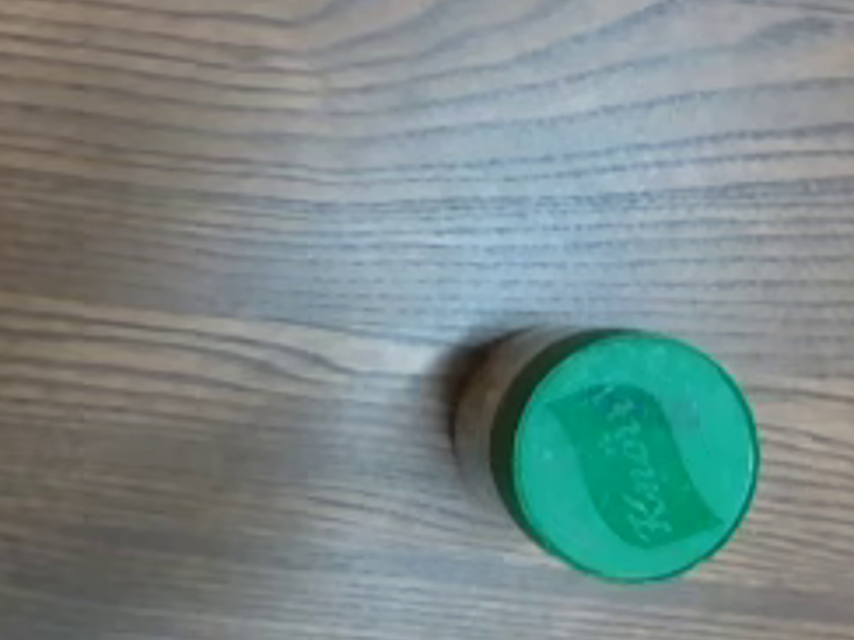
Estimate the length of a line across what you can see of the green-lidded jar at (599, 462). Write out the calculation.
Actual span ≈ 6.3 cm
Opposite edges: (553, 555), (662, 336)
Span in the image = sqrt((662 - 553)^2 + (555 - 336)^2) = 245 px
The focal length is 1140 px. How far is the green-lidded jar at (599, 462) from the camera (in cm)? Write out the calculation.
Depth = focal length * actual span / span in the image = 1140 * 6.3 / 245 = 29.3 cm
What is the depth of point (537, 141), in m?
0.372
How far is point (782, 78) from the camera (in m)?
0.376
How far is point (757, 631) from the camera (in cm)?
38.3
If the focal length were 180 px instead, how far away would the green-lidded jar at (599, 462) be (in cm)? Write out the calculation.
Depth = focal length * actual span / span in the image = 180 * 6.3 / 245 = 4.6 cm
